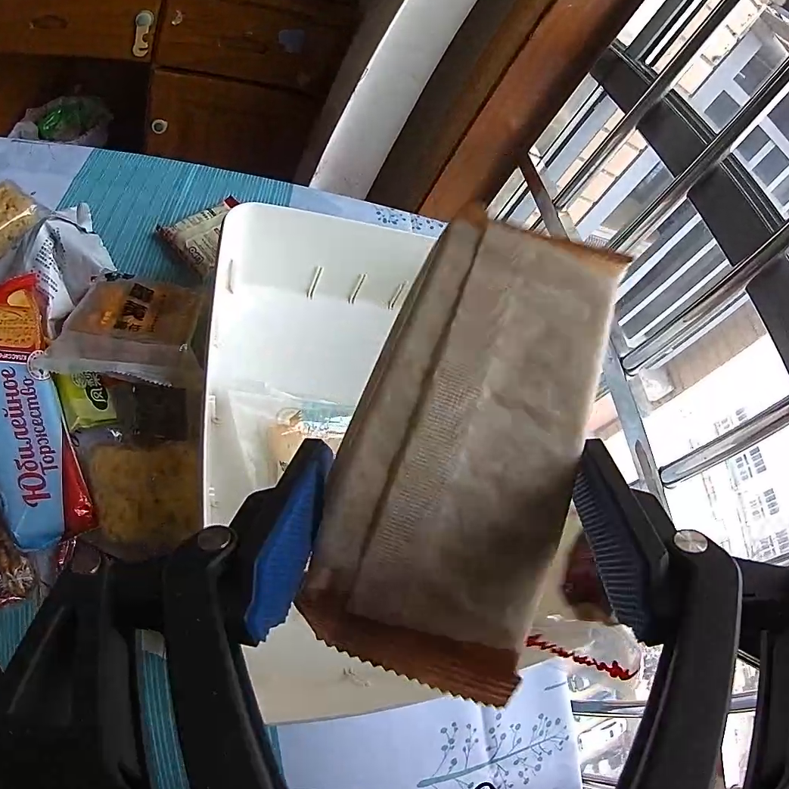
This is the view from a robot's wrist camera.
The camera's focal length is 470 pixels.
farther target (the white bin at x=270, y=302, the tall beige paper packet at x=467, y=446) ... the white bin
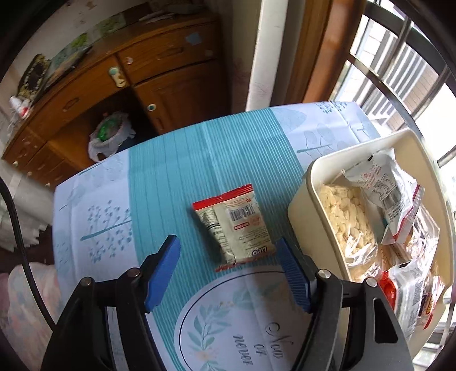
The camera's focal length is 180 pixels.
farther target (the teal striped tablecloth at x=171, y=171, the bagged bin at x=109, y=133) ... the bagged bin
